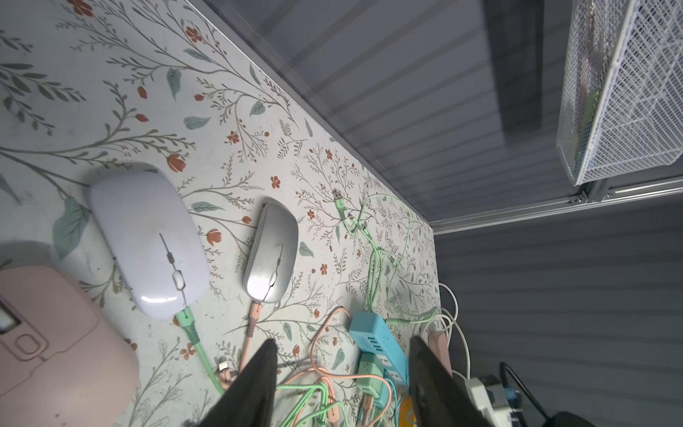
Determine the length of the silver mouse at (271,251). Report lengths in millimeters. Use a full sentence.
The real-world length of the silver mouse at (271,251) comes to approximately 109mm.

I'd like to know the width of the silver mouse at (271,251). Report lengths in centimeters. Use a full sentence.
The span of the silver mouse at (271,251) from edge to edge is 5.5cm.

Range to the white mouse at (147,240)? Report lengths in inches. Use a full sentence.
Looking through the camera, the white mouse at (147,240) is about 7.0in away.

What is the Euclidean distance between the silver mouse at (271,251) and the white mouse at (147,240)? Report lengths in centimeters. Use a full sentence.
The distance separating the silver mouse at (271,251) and the white mouse at (147,240) is roughly 11.3cm.

